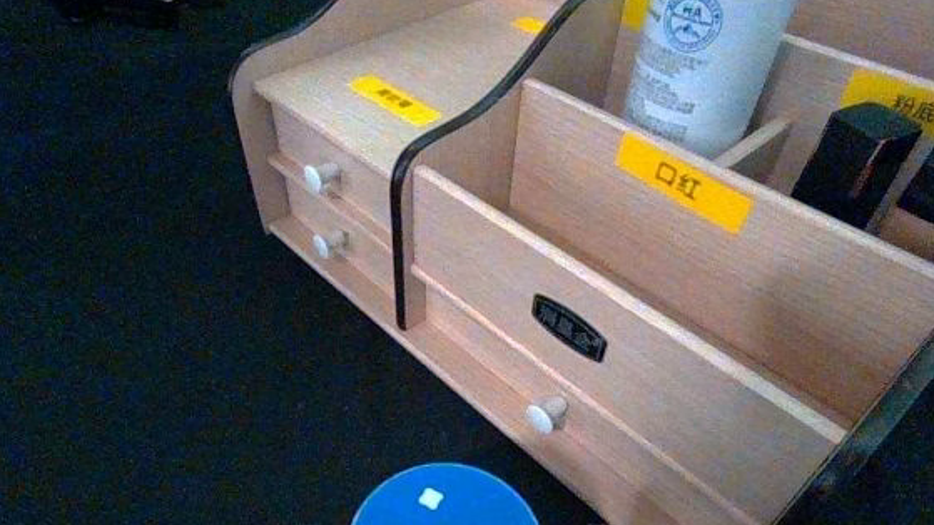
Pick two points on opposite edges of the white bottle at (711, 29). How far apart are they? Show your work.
Physical size ≈ 4.2 cm
Opposite edges: (652, 7), (774, 52)
Size in pixels = √((774 − 652)² + (52 − 7)²) = 130 px
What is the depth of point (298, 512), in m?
0.245
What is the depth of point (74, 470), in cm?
25.8
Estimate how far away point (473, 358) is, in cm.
28.6
